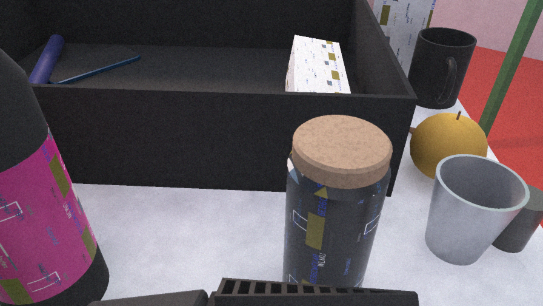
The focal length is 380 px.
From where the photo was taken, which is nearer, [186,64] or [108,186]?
[108,186]

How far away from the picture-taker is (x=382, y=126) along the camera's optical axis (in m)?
0.35

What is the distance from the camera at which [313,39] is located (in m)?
0.56

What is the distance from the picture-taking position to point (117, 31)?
0.72 metres

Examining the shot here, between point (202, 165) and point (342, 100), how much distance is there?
0.16m

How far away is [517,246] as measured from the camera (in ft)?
1.13

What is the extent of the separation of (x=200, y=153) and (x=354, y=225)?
0.668 feet

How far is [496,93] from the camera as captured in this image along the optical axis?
183.7cm

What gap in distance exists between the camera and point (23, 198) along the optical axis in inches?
8.69

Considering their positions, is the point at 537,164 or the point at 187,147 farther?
the point at 537,164

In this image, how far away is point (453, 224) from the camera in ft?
1.01

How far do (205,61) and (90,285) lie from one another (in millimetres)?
466

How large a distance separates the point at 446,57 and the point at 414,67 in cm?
4.8

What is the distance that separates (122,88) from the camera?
1.132 ft

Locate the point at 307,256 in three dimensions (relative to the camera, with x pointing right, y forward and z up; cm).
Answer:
(2.4, 25.5, -7.0)

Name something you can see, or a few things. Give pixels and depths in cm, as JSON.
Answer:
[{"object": "cup", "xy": [465, 220], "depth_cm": 29.8}, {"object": "jar", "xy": [334, 200], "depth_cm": 21.6}, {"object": "mug", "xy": [438, 64], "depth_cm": 51.6}, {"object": "phone", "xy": [92, 64], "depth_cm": 64.2}]

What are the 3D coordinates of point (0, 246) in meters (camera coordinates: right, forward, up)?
(-0.163, 0.227, -0.056)

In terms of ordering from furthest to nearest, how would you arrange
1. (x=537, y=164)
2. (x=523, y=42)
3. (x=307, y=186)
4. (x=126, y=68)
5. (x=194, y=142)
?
(x=537, y=164), (x=523, y=42), (x=126, y=68), (x=194, y=142), (x=307, y=186)
